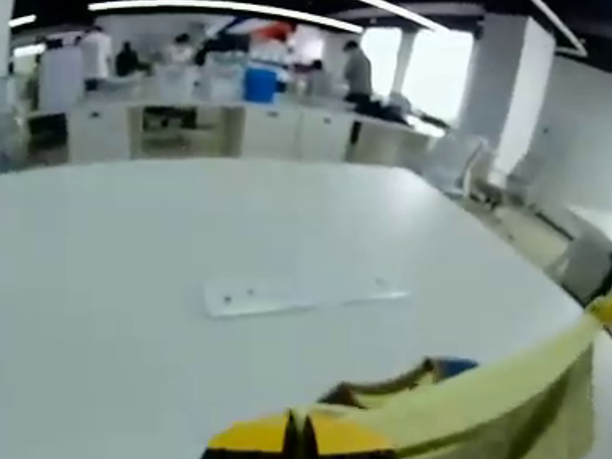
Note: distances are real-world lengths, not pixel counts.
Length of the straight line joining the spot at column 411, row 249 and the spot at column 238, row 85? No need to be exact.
around 1.9 m
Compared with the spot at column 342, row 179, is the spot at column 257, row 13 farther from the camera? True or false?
true
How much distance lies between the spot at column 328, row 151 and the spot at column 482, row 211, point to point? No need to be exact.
around 2.0 m
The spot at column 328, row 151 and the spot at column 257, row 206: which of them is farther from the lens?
the spot at column 328, row 151
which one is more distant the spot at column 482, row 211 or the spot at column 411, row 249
the spot at column 482, row 211
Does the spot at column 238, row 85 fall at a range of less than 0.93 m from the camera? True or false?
false
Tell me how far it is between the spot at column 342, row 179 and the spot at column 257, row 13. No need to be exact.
around 6.1 m
